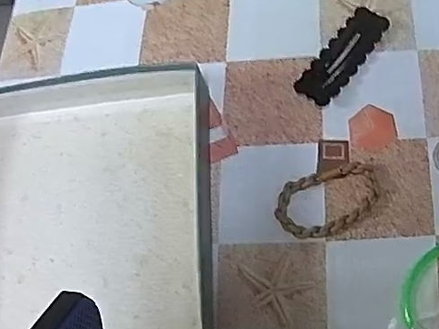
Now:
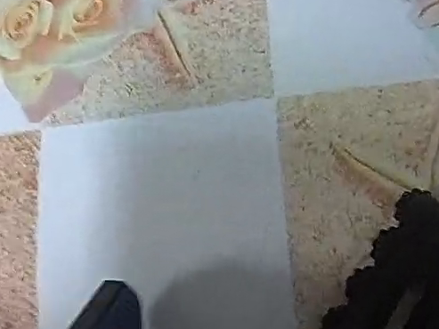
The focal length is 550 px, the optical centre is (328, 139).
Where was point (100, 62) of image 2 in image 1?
out of view
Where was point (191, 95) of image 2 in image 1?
out of view
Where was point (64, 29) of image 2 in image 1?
out of view
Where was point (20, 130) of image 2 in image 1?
out of view
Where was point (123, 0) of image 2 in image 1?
out of view
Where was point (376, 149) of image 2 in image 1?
out of view
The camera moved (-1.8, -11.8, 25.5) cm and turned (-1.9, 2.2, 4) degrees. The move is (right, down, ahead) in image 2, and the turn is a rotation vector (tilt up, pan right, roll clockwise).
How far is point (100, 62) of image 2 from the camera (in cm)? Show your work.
Match in image 1: out of view, so can't triangulate
Depth ≈ 14.3 cm
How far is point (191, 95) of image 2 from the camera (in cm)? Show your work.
Match in image 1: out of view, so can't triangulate
Depth ≈ 13.8 cm
